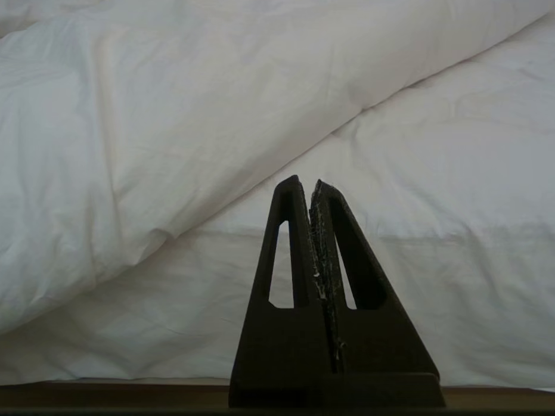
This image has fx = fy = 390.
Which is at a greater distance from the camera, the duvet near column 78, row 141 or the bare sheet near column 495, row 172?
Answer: bare sheet
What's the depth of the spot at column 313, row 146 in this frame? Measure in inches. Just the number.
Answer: 15.6
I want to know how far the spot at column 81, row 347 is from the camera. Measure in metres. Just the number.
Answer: 0.438
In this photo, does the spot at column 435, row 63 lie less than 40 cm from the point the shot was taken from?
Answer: No.
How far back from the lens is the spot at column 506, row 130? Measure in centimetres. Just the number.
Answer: 42.7
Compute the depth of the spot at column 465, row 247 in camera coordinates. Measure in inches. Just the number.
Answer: 13.6
